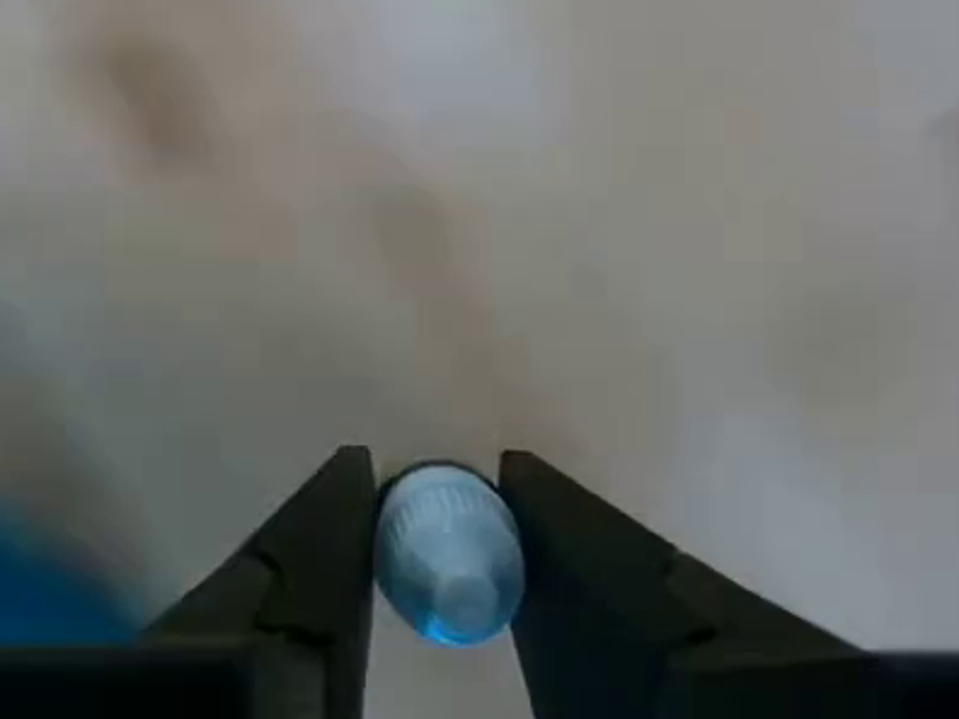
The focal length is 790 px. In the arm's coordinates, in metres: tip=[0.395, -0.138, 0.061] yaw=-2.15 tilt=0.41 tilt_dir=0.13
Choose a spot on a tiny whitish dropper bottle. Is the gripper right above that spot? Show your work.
Tiny whitish dropper bottle: at (449, 553)
Going straight down, the gripper lands at: (453, 493)
Offset right in the picture ≈ 0.004 m
Offset up in the picture ≈ -0.001 m
Picture right, in the arm's axes = (cos(yaw), sin(yaw)) = (cos(-2.15), sin(-2.15)) = (-0.547, -0.837)
Picture up, in the arm's axes = (-sin(yaw), cos(yaw)) = (0.837, -0.547)
Move = offset right × picture right + offset up × picture up = 0.004 × (-0.547, -0.837) + (-0.001) × (0.837, -0.547) = (-0.003, -0.003) m
Target = tip + move = (0.395, -0.138) + (-0.003, -0.003) = (0.392, -0.141) m
Length of the move = √((-0.003)² + (-0.003)²) = 0.004 m
Lined up (within 0.02 m)? 0.004 < 0.02, so yes
